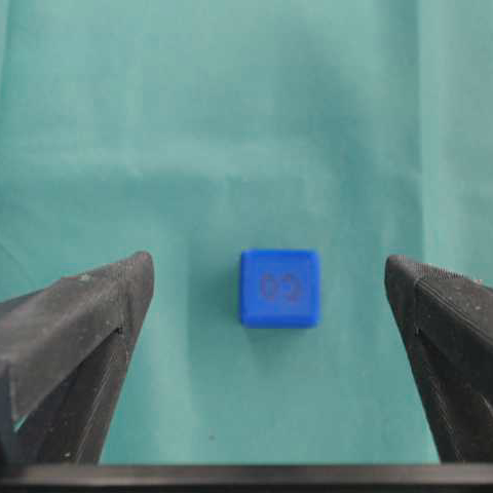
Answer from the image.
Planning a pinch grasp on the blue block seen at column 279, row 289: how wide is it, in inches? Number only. 1.5
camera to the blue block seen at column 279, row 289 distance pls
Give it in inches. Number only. 12.4
